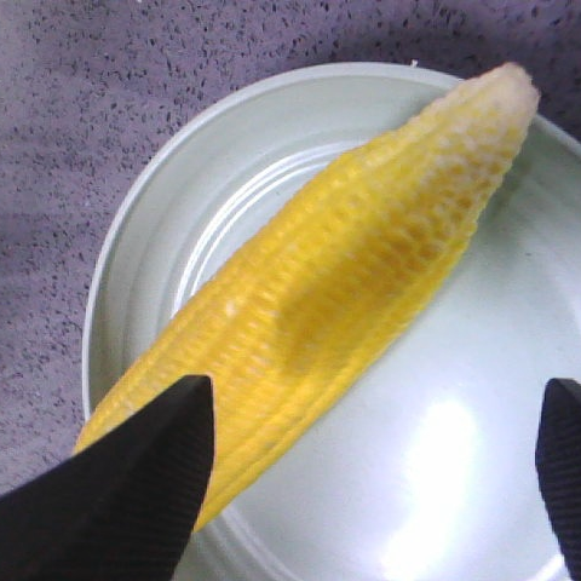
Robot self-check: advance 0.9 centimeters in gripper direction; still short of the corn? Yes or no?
Yes.

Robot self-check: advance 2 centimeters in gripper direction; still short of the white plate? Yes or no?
Yes.

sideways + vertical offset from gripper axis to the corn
Left by 1.5 centimeters, up by 1.7 centimeters.

